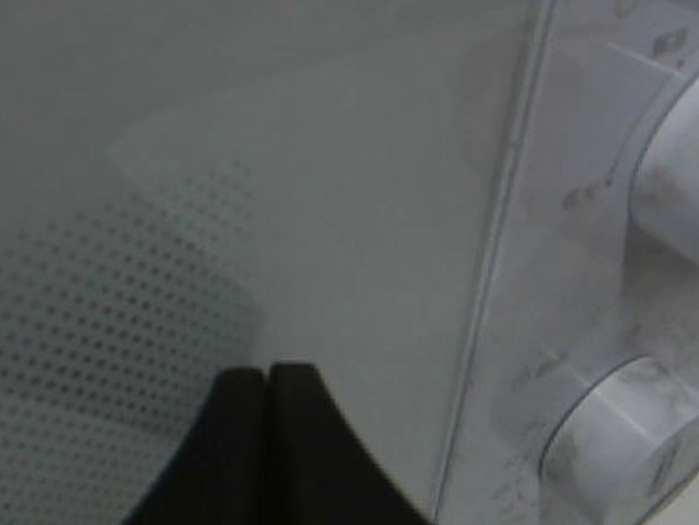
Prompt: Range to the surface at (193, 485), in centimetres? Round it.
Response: About 9 cm.

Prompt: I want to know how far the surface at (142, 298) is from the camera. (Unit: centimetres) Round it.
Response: About 10 cm.

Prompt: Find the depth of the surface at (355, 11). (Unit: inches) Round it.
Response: About 4 in.

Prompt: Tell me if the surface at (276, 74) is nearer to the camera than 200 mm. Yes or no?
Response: Yes.

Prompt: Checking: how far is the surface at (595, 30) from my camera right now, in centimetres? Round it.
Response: About 13 cm.

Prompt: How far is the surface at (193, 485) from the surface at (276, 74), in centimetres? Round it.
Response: About 4 cm.

